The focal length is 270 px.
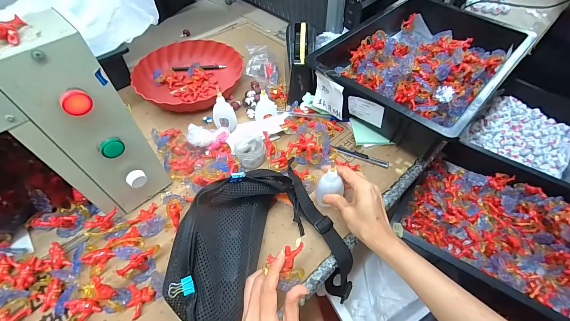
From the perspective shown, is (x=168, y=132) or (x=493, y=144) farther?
(x=493, y=144)

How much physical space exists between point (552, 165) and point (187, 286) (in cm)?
102.7

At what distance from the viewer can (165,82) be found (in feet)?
2.206

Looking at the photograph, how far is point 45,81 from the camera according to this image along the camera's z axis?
28.3 cm

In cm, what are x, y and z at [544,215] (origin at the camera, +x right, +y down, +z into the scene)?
(53.3, 11.4, 55.4)

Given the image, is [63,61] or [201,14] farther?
[201,14]

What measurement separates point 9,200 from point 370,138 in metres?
0.601

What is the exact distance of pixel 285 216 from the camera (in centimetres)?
45.0

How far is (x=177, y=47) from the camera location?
2.373ft

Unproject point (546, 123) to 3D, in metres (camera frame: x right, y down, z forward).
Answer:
(0.888, -0.125, 0.912)

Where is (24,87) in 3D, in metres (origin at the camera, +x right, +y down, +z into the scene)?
(-0.255, -0.072, 0.274)

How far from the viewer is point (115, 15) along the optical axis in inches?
21.98

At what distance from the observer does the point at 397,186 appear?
19.52 inches

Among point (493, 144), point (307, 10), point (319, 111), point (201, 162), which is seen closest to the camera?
point (201, 162)

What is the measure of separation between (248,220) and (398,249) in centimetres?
20.3

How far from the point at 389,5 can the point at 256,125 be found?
52.6 cm

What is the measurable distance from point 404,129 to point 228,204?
0.326 meters

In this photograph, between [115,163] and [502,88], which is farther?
[502,88]

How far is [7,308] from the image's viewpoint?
1.207ft

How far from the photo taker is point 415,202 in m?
0.586

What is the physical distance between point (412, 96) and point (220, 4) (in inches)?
32.31

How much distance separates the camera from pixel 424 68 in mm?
541

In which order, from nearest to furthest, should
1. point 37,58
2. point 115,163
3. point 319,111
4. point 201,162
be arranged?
point 37,58 → point 115,163 → point 201,162 → point 319,111
